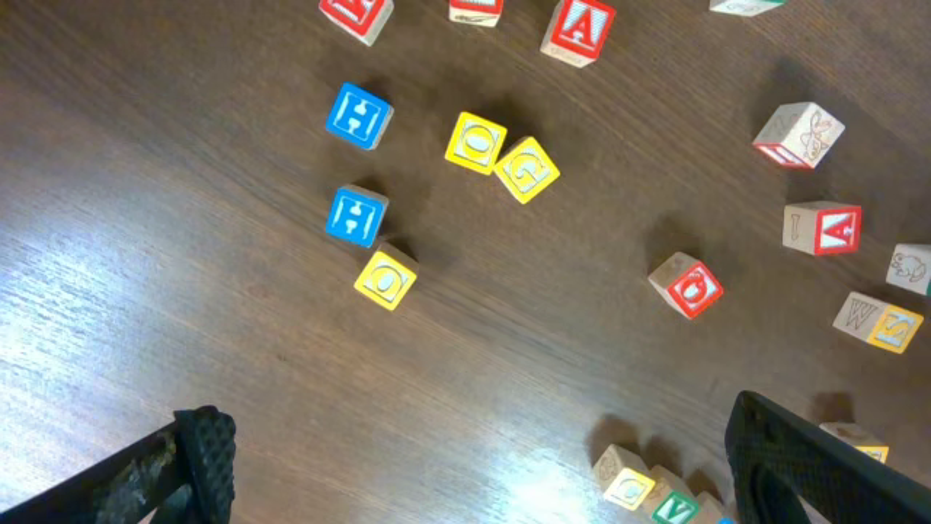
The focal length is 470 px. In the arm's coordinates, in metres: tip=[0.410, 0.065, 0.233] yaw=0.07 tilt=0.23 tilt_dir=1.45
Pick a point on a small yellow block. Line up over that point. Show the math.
Small yellow block: pixel (476, 140)
Spot straight below the gripper: (449, 234)
Gap right in the picture ≈ 0.015 m
Gap up in the picture ≈ 0.063 m
Picture right, in the arm's axes = (cos(yaw), sin(yaw)) = (cos(0.07), sin(0.07)) = (0.998, 0.070)
Picture up, in the arm's axes = (-sin(yaw), cos(yaw)) = (-0.070, 0.998)
Move = gap right · picture right + gap up · picture up = 0.015 · (0.998, 0.070) + 0.063 · (-0.070, 0.998) = (0.011, 0.064) m
Target = tip + move = (0.410, 0.065) + (0.011, 0.064) = (0.421, 0.129) m
Length of the move = √(0.011² + 0.064²) = 0.065 m
Lined up before the move (within 0.02 m)? 0.065 ≥ 0.02, so no
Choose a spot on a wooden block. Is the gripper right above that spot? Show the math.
Wooden block: pixel (800, 133)
Spot straight below the gripper: (449, 234)
Gap right in the picture ≈ 0.219 m
Gap up in the picture ≈ 0.071 m
Picture right, in the arm's axes = (cos(yaw), sin(yaw)) = (cos(0.07), sin(0.07)) = (0.998, 0.070)
Picture up, in the arm's axes = (-sin(yaw), cos(yaw)) = (-0.070, 0.998)
Move = gap right · picture right + gap up · picture up = 0.219 · (0.998, 0.070) + 0.071 · (-0.070, 0.998) = (0.214, 0.086) m
Target = tip + move = (0.410, 0.065) + (0.214, 0.086) = (0.624, 0.151) m
Length of the move = √(0.214² + 0.086²) = 0.231 m
Lined up (within 0.02 m)? 0.231 ≥ 0.02, so no
